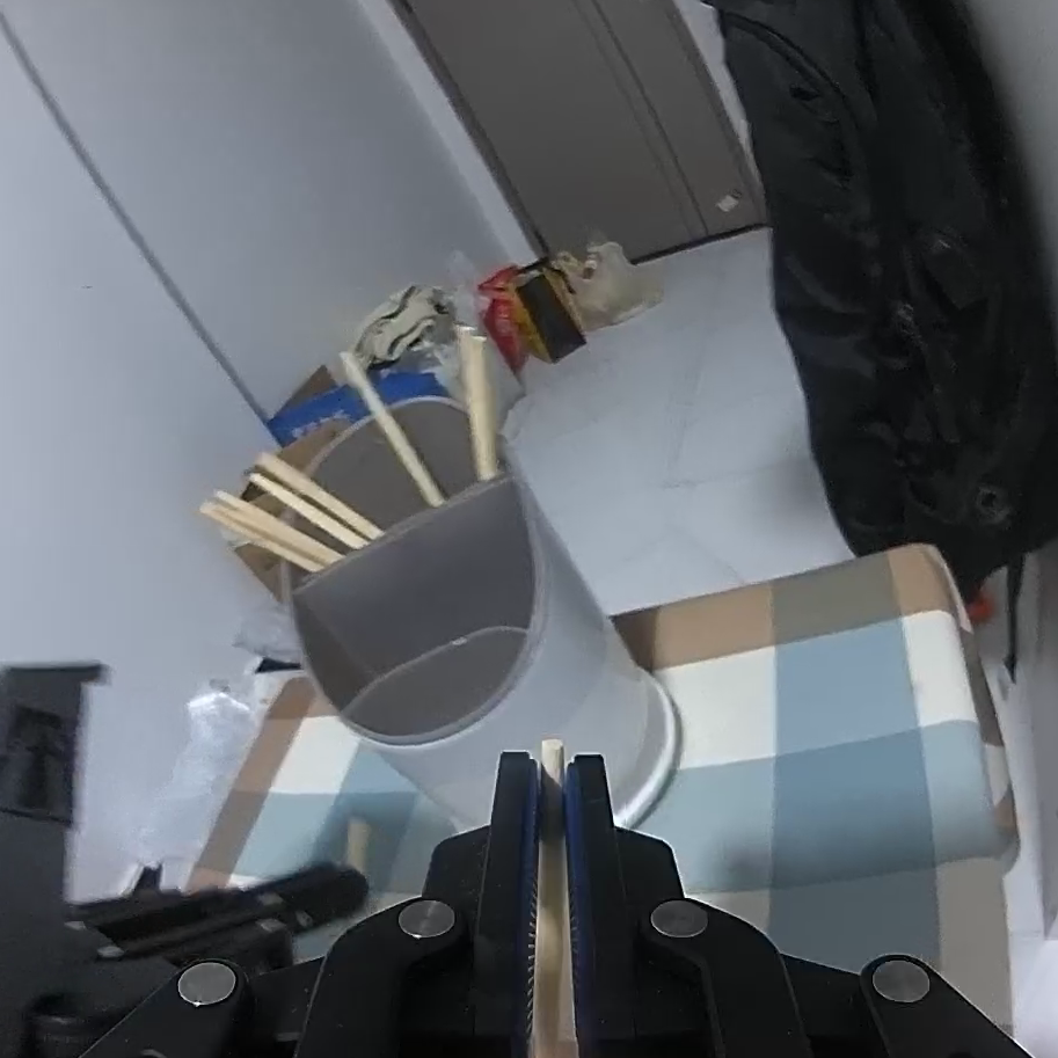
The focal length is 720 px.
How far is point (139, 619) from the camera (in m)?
1.075
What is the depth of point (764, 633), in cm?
33.8
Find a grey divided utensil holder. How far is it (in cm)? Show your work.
Location: (427, 677)
Edge pixels: (347, 723), (576, 570)
Apparent span = √((576 - 347)² + (723 - 570)²) = 275 px
True span ≈ 10.2 cm
Distance = focal length × true span / apparent span = 720 × 10.2 / 275 = 26.7 cm
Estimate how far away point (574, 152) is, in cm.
211.2
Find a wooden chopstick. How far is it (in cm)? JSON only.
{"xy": [420, 473], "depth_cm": 28.9}
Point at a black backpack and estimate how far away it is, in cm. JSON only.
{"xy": [910, 296], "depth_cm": 29.3}
